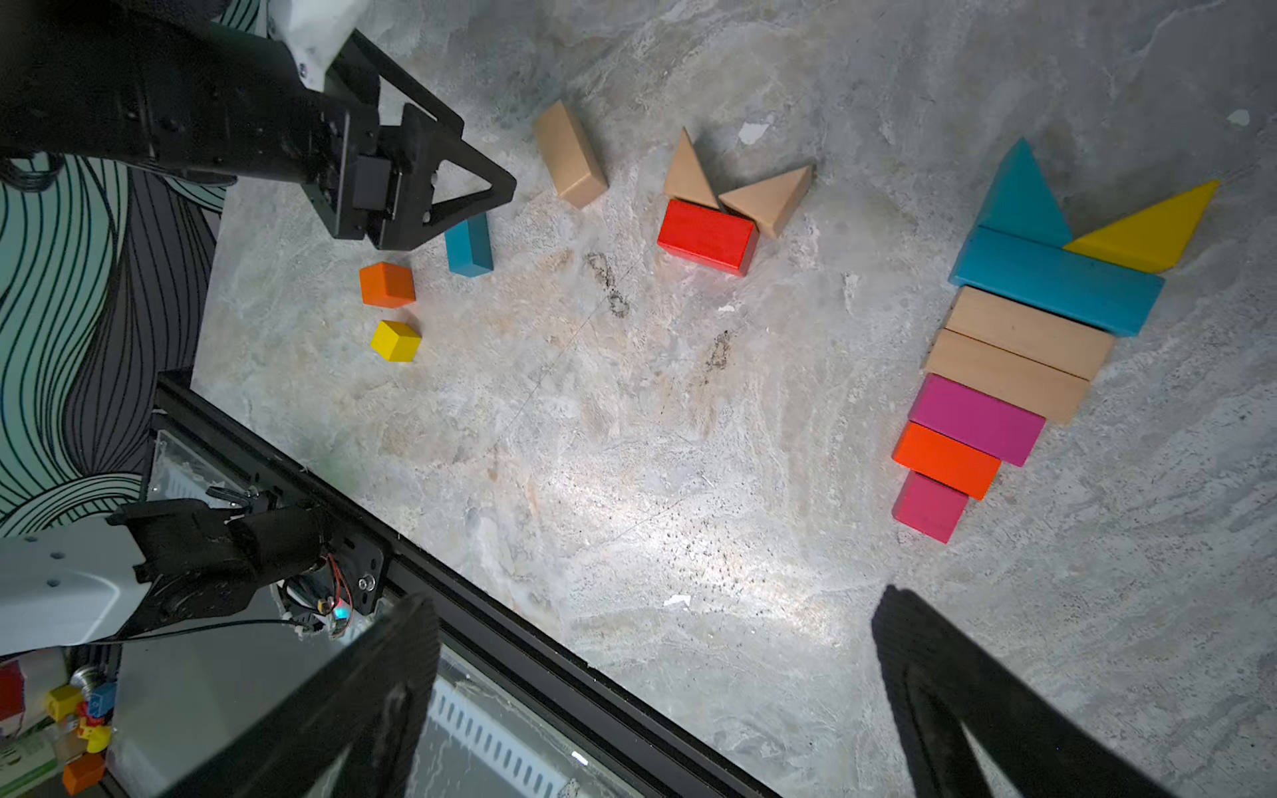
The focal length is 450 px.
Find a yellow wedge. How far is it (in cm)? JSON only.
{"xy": [1146, 231], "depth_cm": 22.4}
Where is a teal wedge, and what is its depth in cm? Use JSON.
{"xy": [1023, 194], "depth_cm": 23.9}
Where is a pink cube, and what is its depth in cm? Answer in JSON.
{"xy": [930, 505], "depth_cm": 26.6}
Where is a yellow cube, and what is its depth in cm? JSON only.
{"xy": [396, 340], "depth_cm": 38.5}
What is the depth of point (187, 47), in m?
0.18
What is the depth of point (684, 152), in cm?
30.2
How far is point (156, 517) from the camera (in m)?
0.33
